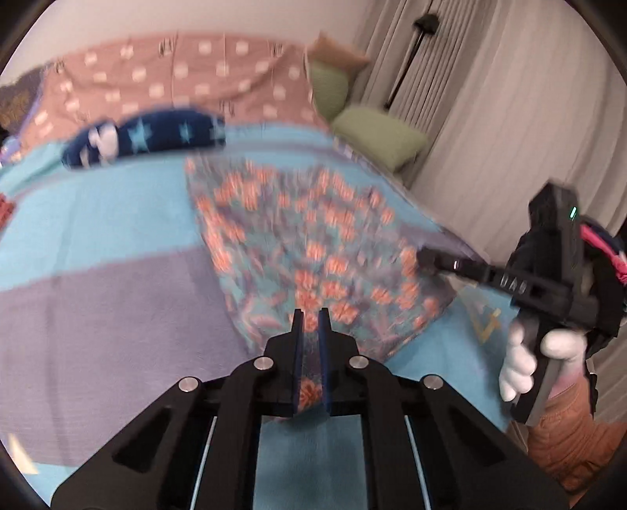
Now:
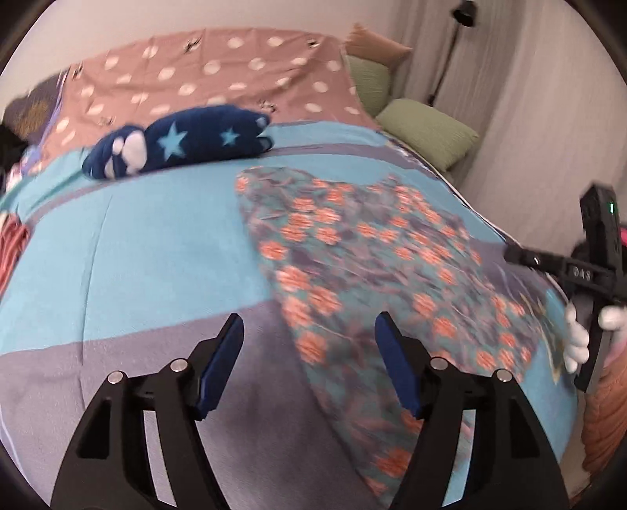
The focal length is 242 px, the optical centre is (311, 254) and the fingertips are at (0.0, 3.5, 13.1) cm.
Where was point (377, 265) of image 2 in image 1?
[285, 224]
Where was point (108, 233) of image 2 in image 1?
[82, 206]
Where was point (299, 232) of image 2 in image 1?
[228, 199]
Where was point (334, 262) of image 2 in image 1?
[250, 218]
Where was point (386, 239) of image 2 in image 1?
[298, 207]
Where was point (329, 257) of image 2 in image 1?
[247, 214]
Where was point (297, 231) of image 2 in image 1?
[226, 199]
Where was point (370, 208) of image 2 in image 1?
[289, 186]
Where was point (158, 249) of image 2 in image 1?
[122, 213]
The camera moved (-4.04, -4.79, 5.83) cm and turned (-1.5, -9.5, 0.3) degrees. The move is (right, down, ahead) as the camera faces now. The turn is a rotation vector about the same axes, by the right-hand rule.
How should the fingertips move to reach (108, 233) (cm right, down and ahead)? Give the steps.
In image 1: (82, 206)
Lens distortion: too large to triangulate
Estimated depth ≈ 18.4 cm
Right of the camera ≈ -21.1 cm
Down from the camera ≈ -2.2 cm
From the fingertips = (right, down, depth) - fingertips = (-21.1, -2.2, 18.4) - (0.0, 3.5, 13.1) = (-21.1, -5.7, 5.3) cm
Between the fingers? no
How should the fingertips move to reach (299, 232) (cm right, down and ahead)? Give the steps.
In image 1: (228, 199)
Lens distortion: too large to triangulate
Estimated depth ≈ 19.9 cm
Right of the camera = (x - centre x) · depth / focal length = (299 - 311) · 19.9 / 242 = -1.0 cm
Down from the camera = (y - centre y) · depth / focal length = (232 - 254) · 19.9 / 242 = -1.8 cm
From the fingertips = (right, down, depth) - fingertips = (-1.0, -1.8, 19.9) - (0.0, 3.5, 13.1) = (-1.0, -5.3, 6.8) cm
Between the fingers? no
